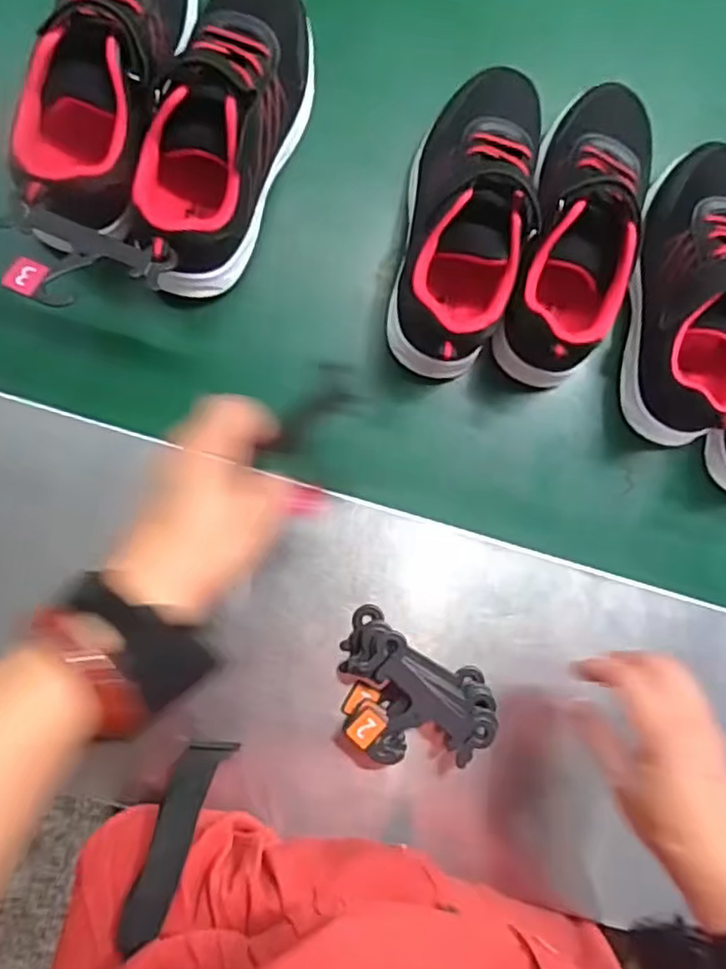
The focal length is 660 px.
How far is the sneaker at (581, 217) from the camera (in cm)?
48.5
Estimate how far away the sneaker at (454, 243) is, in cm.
48.1
